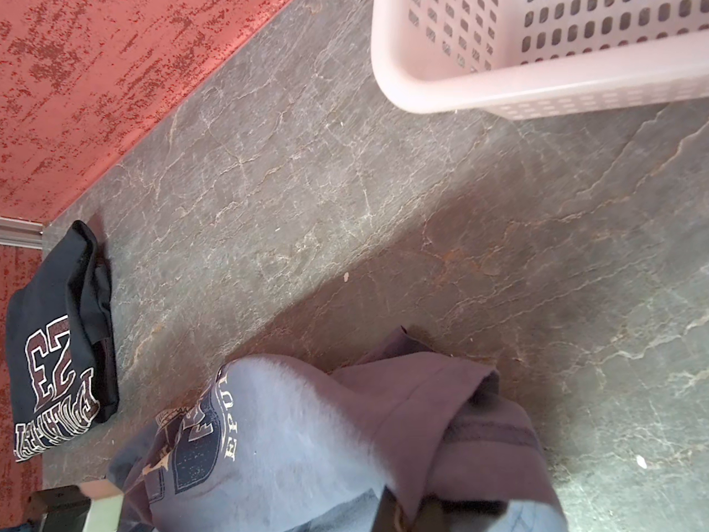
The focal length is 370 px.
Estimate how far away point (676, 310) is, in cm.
20.2
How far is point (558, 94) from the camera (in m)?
0.143
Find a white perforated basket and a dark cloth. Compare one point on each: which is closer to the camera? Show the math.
White perforated basket: pixel (525, 39), depth ≈ 24.9 cm
Dark cloth: pixel (60, 331), depth ≈ 54.4 cm
Depths: 24.9 < 54.4
Closer to the camera: white perforated basket
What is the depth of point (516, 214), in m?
0.249
